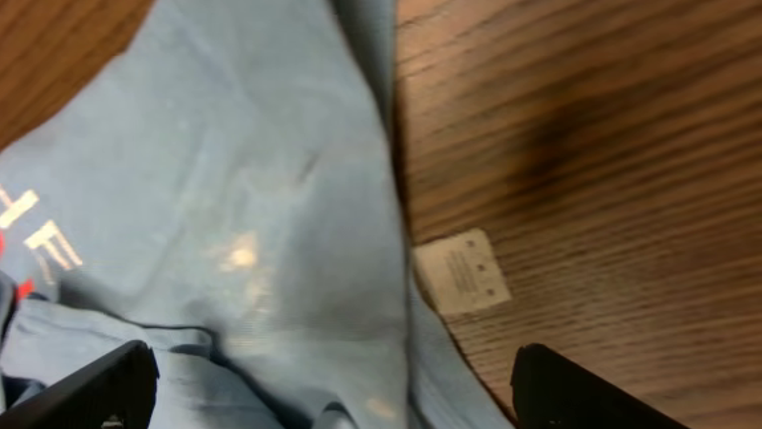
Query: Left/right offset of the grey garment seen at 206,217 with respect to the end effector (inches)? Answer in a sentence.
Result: The lateral shift required before the jaws line up with the grey garment seen at 206,217 is 1.9 inches left.
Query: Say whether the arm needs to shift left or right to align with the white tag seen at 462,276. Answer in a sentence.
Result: Measured against the claw, the white tag seen at 462,276 lies right.
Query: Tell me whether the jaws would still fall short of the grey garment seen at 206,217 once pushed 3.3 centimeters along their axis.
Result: yes
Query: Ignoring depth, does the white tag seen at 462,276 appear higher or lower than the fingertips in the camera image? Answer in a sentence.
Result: In the camera image, the white tag seen at 462,276 appears higher than the fingertips.
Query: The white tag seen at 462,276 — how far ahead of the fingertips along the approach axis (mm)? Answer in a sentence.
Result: Only counting the approach direction, the white tag seen at 462,276 is forward of the fingertip plane by 48 millimeters.
